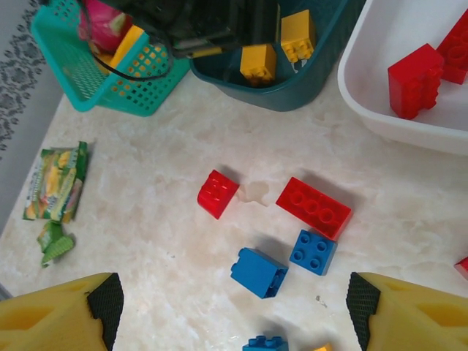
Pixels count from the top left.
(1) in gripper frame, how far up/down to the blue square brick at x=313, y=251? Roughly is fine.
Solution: For the arm to point straight at the blue square brick at x=313, y=251, its up/down shift in the tool frame is 10cm down.
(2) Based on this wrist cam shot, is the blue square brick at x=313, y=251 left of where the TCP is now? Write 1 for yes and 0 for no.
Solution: 0
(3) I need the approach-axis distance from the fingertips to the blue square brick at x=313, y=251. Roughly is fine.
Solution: The approach-axis offset between the TCP and the blue square brick at x=313, y=251 is 13cm.
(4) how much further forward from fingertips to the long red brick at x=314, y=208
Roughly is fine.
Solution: Ignoring sideways offset, the long red brick at x=314, y=208 is ahead of the fingertips along the gripper's pointing direction by 16cm.
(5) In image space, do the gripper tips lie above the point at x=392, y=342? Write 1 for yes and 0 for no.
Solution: 1.
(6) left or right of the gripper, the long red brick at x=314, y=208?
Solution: From the hand's current position, the long red brick at x=314, y=208 is to the right.
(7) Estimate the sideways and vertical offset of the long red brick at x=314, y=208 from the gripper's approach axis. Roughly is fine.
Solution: To line the gripper up with the long red brick at x=314, y=208 in its own frame, it should move 7cm right and 7cm down.
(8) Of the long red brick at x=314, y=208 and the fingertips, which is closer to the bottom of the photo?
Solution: The fingertips are nearer the bottom of the photo than the long red brick at x=314, y=208.
